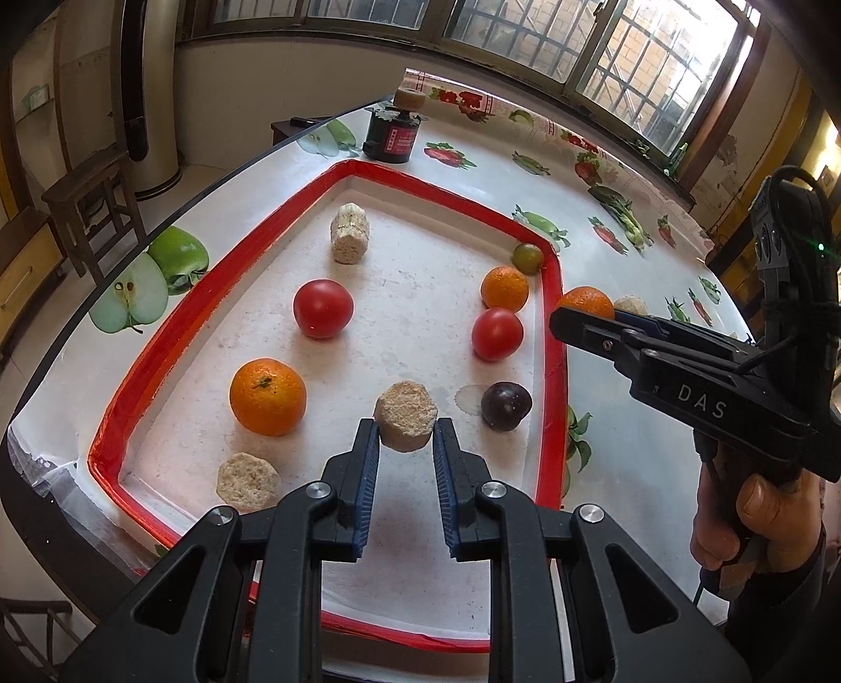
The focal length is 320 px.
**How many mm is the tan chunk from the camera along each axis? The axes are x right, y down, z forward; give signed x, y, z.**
1, 29, 116

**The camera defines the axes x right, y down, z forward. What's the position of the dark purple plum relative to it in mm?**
53, 32, 160

